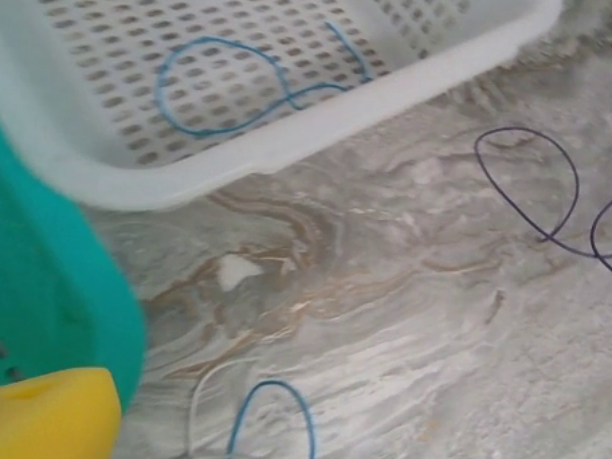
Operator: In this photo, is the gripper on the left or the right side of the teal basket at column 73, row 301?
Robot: right
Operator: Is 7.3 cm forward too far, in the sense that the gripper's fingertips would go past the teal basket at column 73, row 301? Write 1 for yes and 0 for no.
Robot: 1
